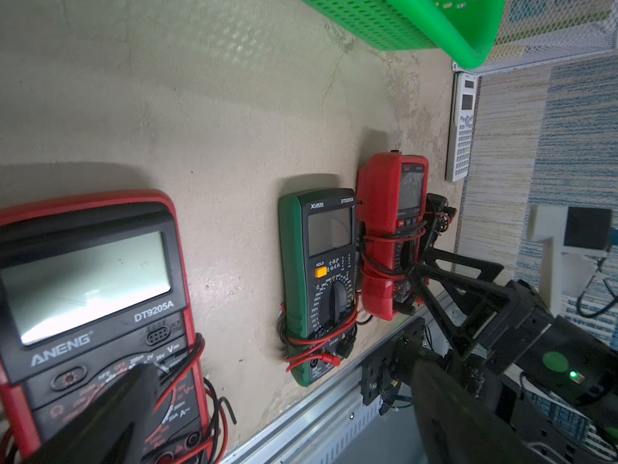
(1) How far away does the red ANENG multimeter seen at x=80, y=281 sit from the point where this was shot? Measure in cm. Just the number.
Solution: 11.3
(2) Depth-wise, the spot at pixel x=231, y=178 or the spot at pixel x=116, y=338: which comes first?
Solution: spot at pixel x=116, y=338
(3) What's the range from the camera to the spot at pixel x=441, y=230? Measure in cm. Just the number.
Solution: 39.7
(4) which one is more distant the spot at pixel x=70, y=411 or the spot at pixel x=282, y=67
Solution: spot at pixel x=282, y=67
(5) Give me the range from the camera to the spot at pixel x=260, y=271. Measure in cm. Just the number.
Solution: 23.0
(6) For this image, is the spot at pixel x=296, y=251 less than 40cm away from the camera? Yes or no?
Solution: Yes
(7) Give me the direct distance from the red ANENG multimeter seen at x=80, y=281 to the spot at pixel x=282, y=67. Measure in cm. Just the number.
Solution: 19.1
